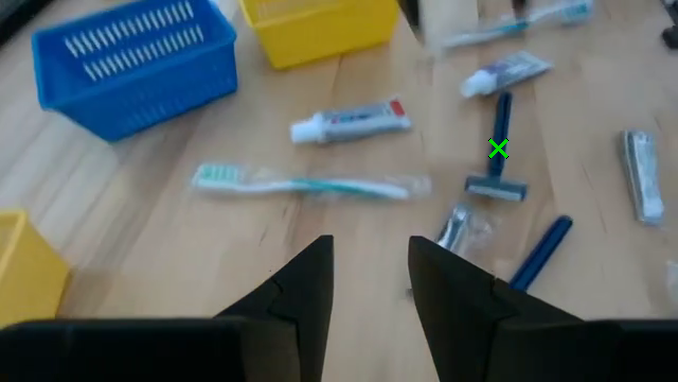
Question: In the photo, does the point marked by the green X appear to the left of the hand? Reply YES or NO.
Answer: NO

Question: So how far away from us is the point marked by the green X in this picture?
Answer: 271 mm

